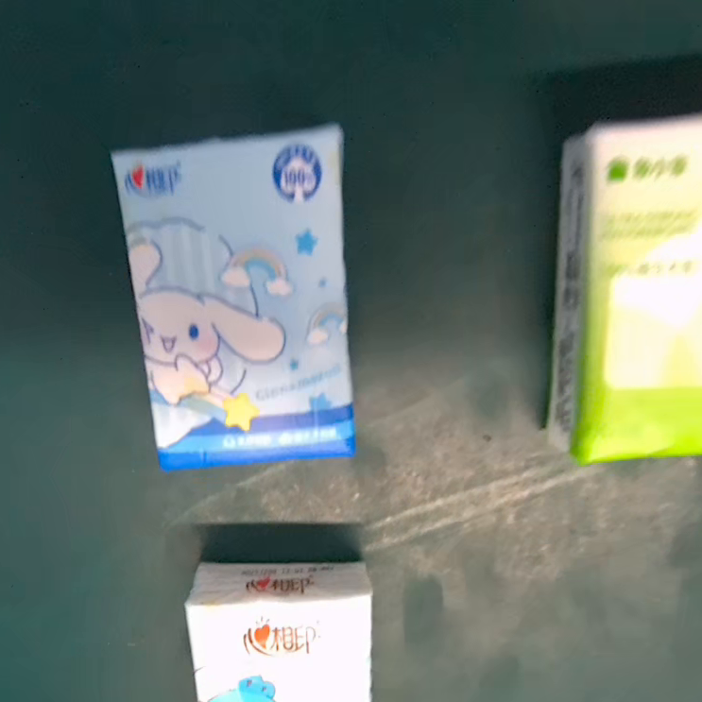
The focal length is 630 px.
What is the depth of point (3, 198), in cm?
17.2
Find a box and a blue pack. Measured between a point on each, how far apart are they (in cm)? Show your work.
Box: at (693, 206), depth ≈ 14.0 cm
Blue pack: at (233, 210), depth ≈ 14.5 cm
Offset in the image plane ≈ 10.2 cm
Depth offset = 14.5 − 14.0 = 0.5 cm
Distance = √(offset in the image plane² + depth offset²) = √(10.2² + 0.5²) = 10.2 cm
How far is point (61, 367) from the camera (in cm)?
18.6
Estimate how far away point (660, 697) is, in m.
0.208
